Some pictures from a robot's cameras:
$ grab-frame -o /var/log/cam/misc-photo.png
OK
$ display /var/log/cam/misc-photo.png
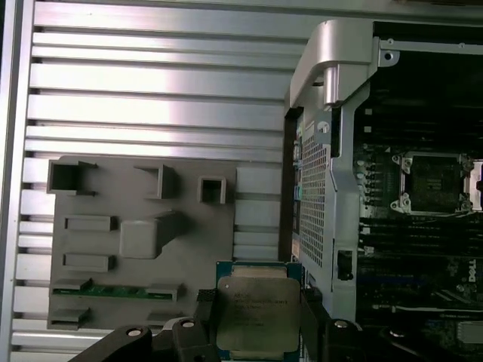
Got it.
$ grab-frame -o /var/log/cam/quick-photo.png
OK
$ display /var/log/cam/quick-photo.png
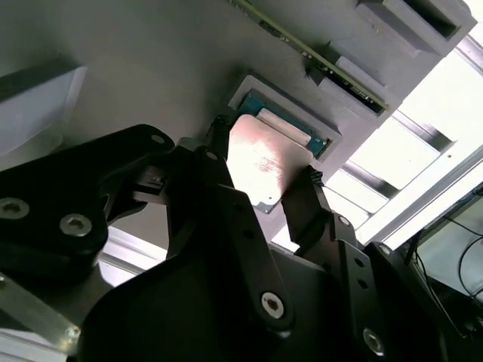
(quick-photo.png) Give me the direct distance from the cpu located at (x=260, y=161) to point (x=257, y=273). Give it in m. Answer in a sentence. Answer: From the cpu located at (x=260, y=161) to point (x=257, y=273) it is 0.084 metres.
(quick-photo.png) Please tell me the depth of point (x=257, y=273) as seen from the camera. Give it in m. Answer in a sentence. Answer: Point (x=257, y=273) lies at roughly 0.067 metres from the camera.
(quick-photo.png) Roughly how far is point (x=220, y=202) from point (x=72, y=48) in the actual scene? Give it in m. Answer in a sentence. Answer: The 3D distance between point (x=220, y=202) and point (x=72, y=48) comes to 0.116 metres.
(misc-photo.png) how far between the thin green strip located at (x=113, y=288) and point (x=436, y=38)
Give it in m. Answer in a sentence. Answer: The estimated distance from point (x=436, y=38) to the thin green strip located at (x=113, y=288) is 0.391 metres.
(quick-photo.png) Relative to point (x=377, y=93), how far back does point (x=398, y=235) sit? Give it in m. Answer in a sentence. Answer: Taking point (x=377, y=93) as the reference, point (x=398, y=235) is farther away by 0.081 metres.
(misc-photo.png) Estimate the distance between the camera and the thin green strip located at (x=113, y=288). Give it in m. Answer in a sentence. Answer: The depth of the thin green strip located at (x=113, y=288) is 0.352 metres.
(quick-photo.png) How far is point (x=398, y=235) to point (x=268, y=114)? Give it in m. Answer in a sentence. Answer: The segment joining point (x=398, y=235) and point (x=268, y=114) has a length of 0.137 metres.
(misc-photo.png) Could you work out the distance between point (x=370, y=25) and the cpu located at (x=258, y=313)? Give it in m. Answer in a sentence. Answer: The segment joining point (x=370, y=25) and the cpu located at (x=258, y=313) has a length of 0.198 metres.
